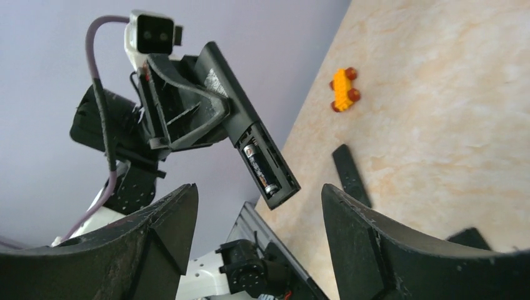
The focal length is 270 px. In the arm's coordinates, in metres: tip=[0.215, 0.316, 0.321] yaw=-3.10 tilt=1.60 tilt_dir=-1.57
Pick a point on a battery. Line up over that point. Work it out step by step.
Battery: at (256, 159)
Where the gripper would land: (499, 288)
Offset right in the image ≈ -0.030 m
Offset up in the image ≈ 0.052 m
Image right, in the arm's axes = (cos(yaw), sin(yaw)) = (cos(-3.10), sin(-3.10)) = (-0.999, -0.042)
Image up, in the arm's axes = (-sin(yaw), cos(yaw)) = (0.042, -0.999)
Move = offset right × image right + offset up × image up = -0.030 × (-0.999, -0.042) + 0.052 × (0.042, -0.999) = (0.032, -0.051) m
Target = tip + move = (0.215, 0.316) + (0.032, -0.051) = (0.247, 0.265) m
Length of the move = √(0.032² + (-0.051)²) = 0.060 m
Already lined up (within 0.02 m)? 0.060 ≥ 0.02, so no
